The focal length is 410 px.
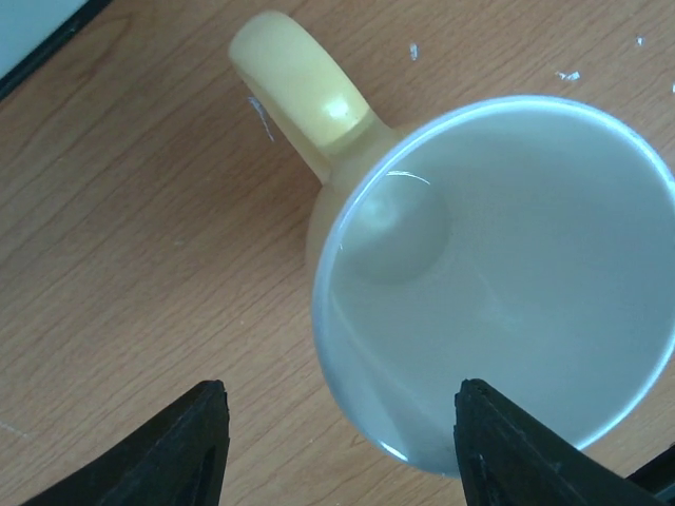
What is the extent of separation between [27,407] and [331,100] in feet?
0.651

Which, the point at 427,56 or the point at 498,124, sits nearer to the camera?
the point at 498,124

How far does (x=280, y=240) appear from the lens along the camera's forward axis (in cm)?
17.8

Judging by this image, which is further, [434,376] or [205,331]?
[205,331]

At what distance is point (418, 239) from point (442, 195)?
2.1cm

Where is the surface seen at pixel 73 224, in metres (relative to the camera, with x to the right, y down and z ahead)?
(-0.107, -0.012, 0.167)

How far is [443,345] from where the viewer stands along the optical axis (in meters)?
0.141

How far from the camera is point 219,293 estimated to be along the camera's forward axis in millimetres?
181

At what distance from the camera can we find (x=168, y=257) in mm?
175

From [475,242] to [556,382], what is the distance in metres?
0.066

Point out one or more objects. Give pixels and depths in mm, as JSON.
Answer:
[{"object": "table", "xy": [127, 264], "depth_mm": 173}, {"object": "pale yellow mug", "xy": [496, 274], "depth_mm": 144}]

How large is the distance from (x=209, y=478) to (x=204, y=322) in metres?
0.107

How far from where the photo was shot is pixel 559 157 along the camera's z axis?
0.315ft

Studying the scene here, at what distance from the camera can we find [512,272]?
0.136 m

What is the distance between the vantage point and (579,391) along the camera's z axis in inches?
3.98

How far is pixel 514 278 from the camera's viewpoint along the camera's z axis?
0.444 feet

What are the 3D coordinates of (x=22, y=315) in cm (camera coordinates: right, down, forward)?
(-13.2, 2.6, 17.3)

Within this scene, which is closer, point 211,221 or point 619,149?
point 619,149
